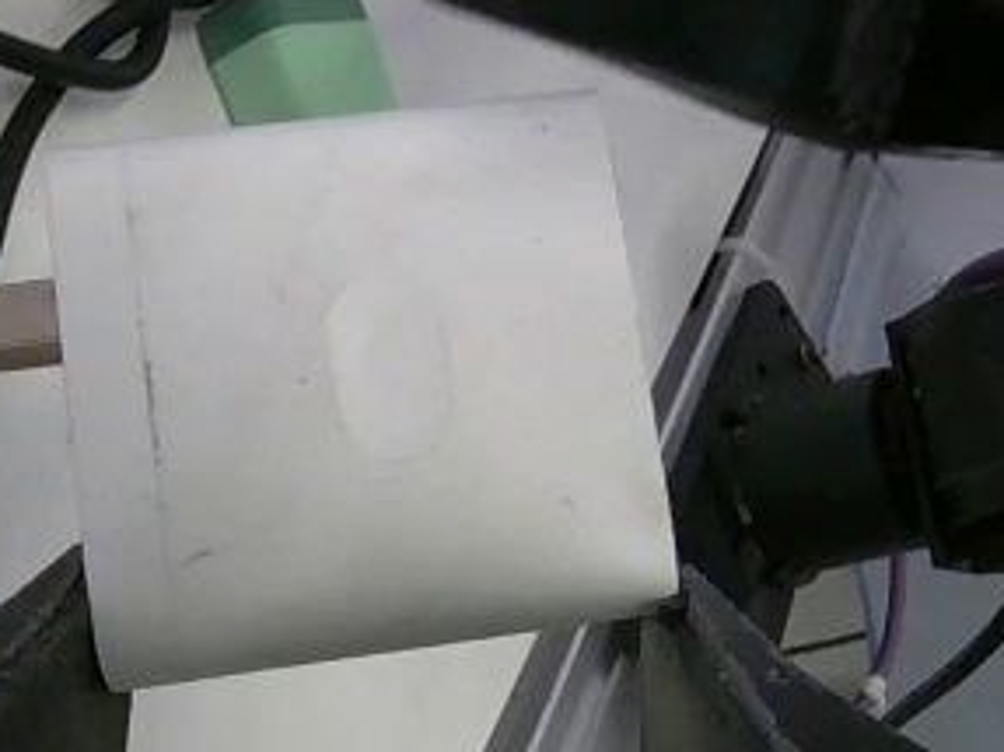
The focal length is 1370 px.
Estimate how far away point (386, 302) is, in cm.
12.6
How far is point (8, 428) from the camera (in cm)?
27.5
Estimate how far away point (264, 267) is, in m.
0.127
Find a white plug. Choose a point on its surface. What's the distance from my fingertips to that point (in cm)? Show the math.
Where the fingertips would meet: at (398, 588), depth: about 14.9 cm
White plug: at (344, 344), depth: about 12.5 cm
Forward = object depth - fingertip depth = 12.5 - 14.9 = -2.4 cm
Right of the fingertips: about -0.4 cm
Down from the fingertips: about -2.5 cm
Straight-line distance = sqrt(forward^2 + right^2 + down^2) = sqrt((-2.4)^2 + (-0.4)^2 + (-2.5)^2) = 3.5 cm
